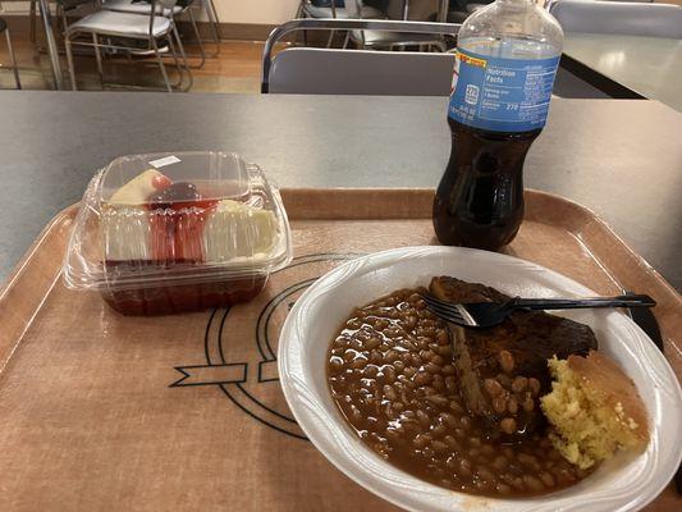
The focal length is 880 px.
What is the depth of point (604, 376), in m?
0.80
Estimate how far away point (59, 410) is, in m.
0.80
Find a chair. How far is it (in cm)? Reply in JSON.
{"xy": [356, 63], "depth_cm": 161.8}
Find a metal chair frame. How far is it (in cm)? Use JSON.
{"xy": [343, 26], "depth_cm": 172.3}
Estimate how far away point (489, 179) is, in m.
0.99
